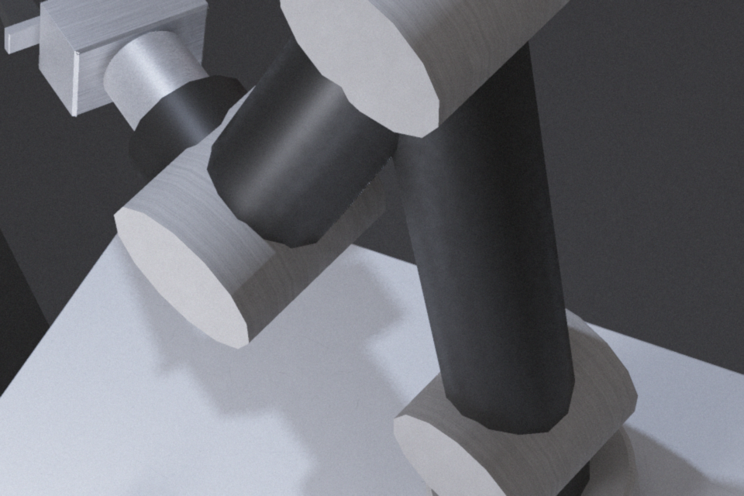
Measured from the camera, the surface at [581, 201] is 2.71 m away.
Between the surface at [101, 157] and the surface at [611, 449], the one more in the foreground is the surface at [611, 449].
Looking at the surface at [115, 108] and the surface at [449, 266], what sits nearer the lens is the surface at [449, 266].
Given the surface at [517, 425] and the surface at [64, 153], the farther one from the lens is the surface at [64, 153].
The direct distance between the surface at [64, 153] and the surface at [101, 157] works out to 0.05 m.
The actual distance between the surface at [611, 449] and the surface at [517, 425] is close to 0.13 m.
